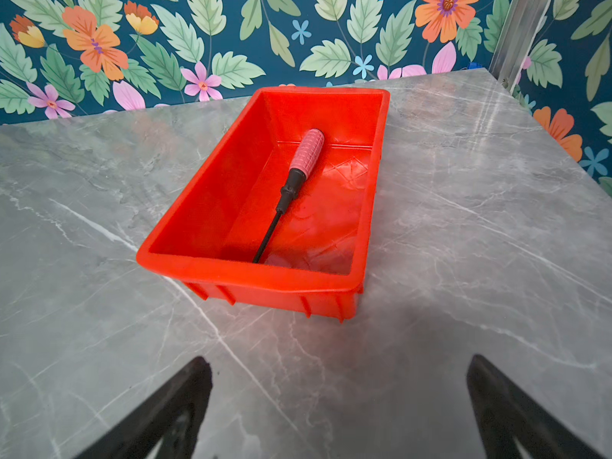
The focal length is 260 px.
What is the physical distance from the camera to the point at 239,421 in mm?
154

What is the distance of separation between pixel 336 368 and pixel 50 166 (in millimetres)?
410

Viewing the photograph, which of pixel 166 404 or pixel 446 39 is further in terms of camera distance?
pixel 446 39

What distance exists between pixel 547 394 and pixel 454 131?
24.1cm

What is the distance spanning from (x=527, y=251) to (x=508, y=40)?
13.33 inches

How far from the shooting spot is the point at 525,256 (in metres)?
0.18

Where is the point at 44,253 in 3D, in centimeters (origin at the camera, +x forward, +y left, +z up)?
(26.4, 23.3, -2.0)

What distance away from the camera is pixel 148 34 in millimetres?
379

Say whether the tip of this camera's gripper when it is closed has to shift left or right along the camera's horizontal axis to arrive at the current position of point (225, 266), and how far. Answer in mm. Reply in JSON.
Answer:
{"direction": "left", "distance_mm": 52}

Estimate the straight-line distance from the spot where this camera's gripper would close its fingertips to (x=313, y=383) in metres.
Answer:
0.07

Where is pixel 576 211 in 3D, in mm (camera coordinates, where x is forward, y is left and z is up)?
(188, -225, 14)

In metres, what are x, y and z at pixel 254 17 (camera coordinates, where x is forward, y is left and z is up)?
(0.355, 0.069, 0.272)

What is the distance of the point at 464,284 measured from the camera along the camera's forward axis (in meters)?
0.17

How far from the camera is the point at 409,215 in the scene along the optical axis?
0.706 feet

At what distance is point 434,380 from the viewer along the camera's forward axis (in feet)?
0.48

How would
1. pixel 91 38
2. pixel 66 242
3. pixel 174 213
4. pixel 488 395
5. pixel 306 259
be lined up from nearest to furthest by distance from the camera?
pixel 488 395, pixel 174 213, pixel 306 259, pixel 66 242, pixel 91 38

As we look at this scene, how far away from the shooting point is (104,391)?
180 millimetres

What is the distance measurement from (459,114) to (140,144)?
40.2cm

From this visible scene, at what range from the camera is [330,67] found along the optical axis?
0.39m

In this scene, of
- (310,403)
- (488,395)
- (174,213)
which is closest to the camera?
(488,395)

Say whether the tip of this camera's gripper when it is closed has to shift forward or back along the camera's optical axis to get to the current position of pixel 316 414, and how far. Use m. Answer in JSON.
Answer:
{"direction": "forward", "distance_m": 0.053}

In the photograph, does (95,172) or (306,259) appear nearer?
(306,259)

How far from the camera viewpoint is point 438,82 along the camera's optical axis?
13.27 inches

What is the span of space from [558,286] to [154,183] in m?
0.38

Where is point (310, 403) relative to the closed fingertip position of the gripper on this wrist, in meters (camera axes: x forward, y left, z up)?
(0.057, 0.007, -0.046)

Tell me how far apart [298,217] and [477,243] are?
14.8cm

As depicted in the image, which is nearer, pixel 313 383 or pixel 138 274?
pixel 313 383
